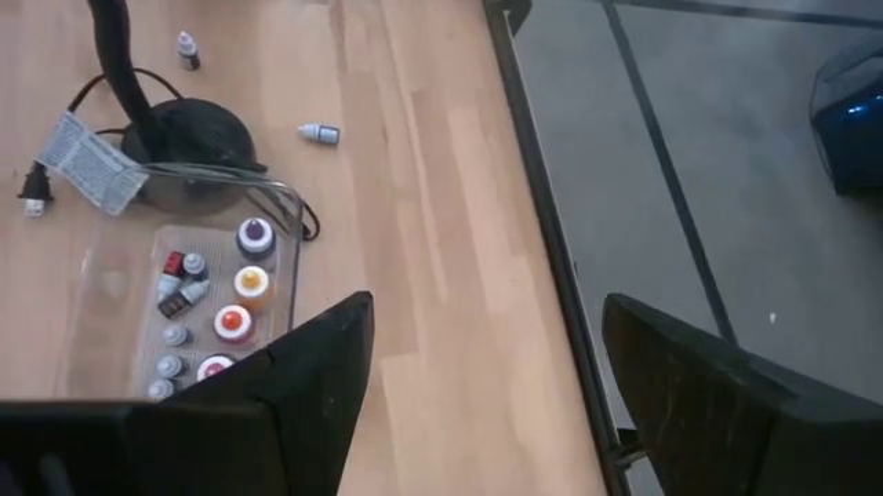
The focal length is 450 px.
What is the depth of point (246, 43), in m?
0.550
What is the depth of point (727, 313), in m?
1.797
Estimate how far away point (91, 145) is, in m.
0.418
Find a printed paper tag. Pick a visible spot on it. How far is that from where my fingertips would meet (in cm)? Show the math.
Where the fingertips would meet: at (481, 323), depth ~ 10.9 cm
Printed paper tag: at (77, 156), depth ~ 42.1 cm
Forward = object depth - fingertip depth = 42.1 - 10.9 = 31.2 cm
Right of the fingertips ~ -35.2 cm
Down from the fingertips ~ -10.5 cm
Distance = sqrt(forward**2 + right**2 + down**2) = sqrt(31.2**2 + (-35.2)**2 + (-10.5)**2) = 48.2 cm
